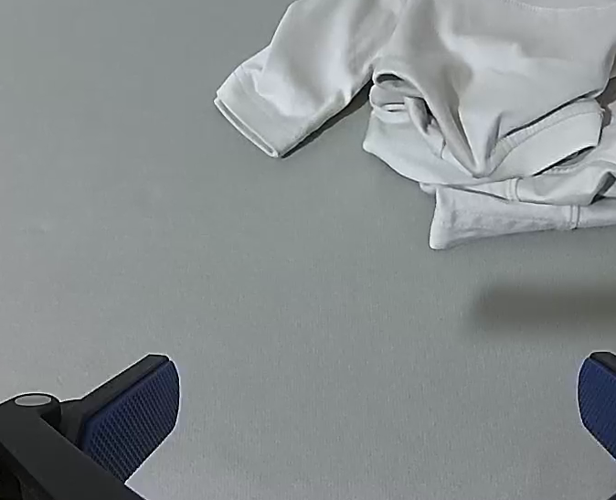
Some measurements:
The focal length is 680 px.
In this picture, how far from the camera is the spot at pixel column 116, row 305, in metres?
Roughly 0.358m from the viewpoint.
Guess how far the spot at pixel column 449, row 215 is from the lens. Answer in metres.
0.329m from the camera.
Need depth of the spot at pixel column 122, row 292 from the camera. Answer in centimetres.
About 36.1cm.
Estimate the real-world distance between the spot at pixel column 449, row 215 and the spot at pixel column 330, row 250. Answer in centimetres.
Roughly 6.6cm in a straight line.
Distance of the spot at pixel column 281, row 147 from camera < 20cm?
No
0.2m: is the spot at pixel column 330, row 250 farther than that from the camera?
Yes
